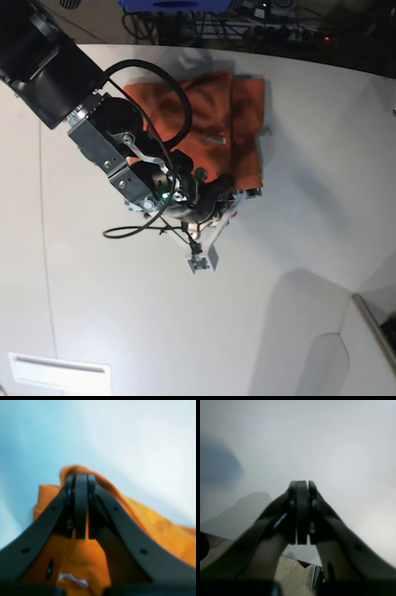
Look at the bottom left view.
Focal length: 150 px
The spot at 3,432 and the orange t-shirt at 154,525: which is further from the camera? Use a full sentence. Between the spot at 3,432 and the orange t-shirt at 154,525, the more distant from the lens is the spot at 3,432.
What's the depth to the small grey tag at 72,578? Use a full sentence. The small grey tag at 72,578 is at a depth of 200 mm.
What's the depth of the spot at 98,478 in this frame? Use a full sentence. The spot at 98,478 has a depth from the camera of 187 mm.
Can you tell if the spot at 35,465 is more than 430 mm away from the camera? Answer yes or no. no
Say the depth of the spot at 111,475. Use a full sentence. In this image, the depth of the spot at 111,475 is roughly 185 mm.
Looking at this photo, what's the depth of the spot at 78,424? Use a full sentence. The spot at 78,424 has a depth from the camera of 187 mm.
